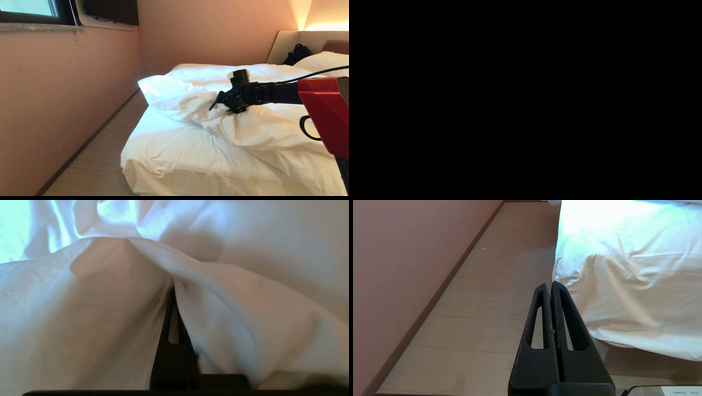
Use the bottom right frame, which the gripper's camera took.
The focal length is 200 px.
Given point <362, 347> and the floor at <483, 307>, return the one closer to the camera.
point <362, 347>
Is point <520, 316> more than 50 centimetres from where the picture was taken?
Yes
